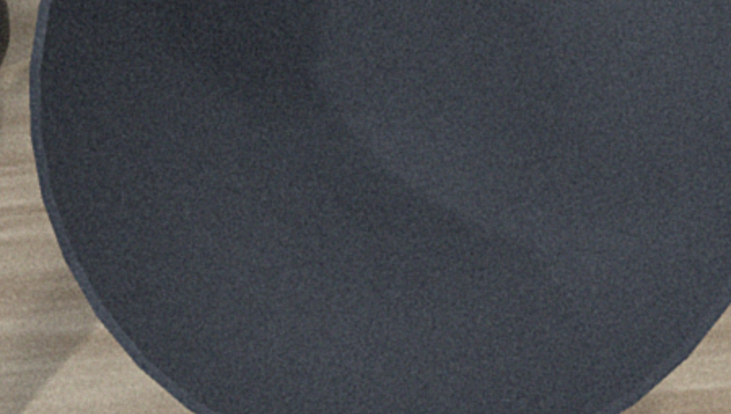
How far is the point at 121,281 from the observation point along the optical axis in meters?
0.253

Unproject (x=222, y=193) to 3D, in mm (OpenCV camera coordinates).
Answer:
(-41, -4, 276)

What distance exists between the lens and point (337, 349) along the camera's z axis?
0.858 feet

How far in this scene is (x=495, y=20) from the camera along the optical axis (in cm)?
26.6

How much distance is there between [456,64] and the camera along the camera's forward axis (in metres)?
0.269

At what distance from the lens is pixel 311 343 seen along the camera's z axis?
0.263 metres

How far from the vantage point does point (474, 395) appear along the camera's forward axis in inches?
9.61

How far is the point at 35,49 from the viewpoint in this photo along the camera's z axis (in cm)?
24.9

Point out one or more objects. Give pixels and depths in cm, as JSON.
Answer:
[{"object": "bowl", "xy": [412, 108], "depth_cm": 27.2}]

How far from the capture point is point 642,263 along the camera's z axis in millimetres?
240

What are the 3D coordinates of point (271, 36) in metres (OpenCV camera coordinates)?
(-0.028, -0.050, 0.280)
